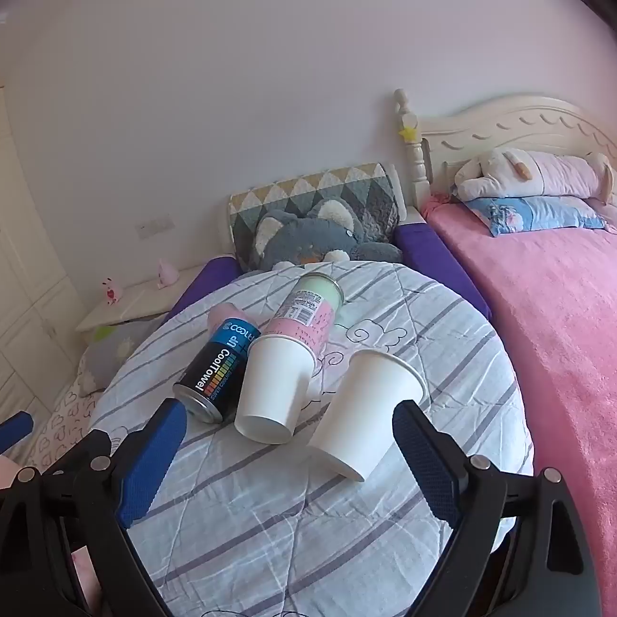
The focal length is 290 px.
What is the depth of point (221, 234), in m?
1.188
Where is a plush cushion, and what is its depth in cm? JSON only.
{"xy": [505, 215], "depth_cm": 73.4}
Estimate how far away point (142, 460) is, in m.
0.073
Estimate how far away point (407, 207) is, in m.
1.103
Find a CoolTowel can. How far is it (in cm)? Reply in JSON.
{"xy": [207, 388], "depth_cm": 27.7}
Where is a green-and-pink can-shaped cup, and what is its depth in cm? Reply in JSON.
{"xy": [305, 318], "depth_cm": 31.1}
